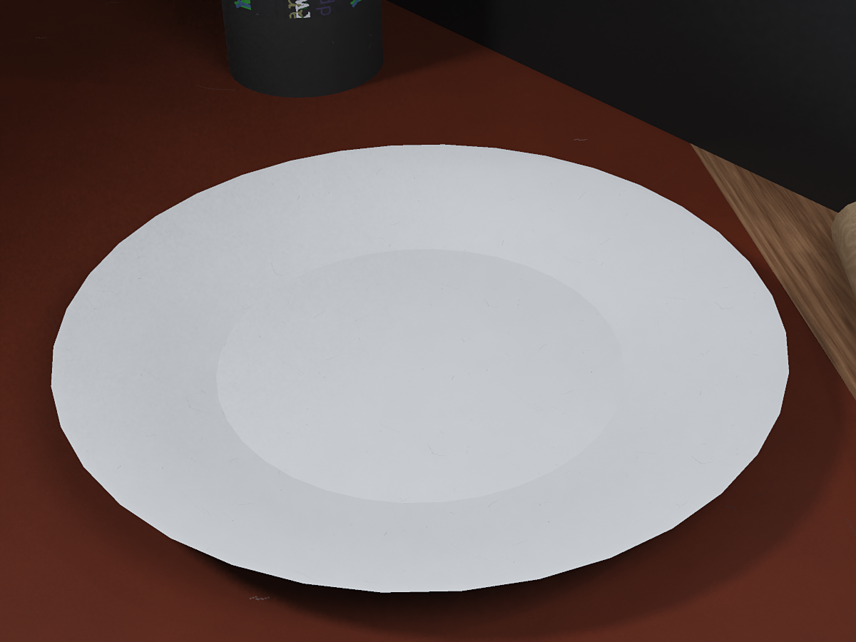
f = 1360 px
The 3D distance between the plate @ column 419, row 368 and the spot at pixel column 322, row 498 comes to 0.072 metres.
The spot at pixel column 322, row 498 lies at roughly 0.412 metres from the camera.
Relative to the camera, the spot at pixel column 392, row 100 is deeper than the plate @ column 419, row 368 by 0.169 metres.
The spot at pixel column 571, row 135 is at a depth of 0.605 metres.
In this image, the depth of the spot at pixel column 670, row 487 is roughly 0.397 metres.
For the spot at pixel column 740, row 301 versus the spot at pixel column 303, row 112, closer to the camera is the spot at pixel column 740, row 301.
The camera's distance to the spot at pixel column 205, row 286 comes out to 0.497 metres.
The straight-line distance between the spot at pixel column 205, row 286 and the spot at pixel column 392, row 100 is 0.177 metres.
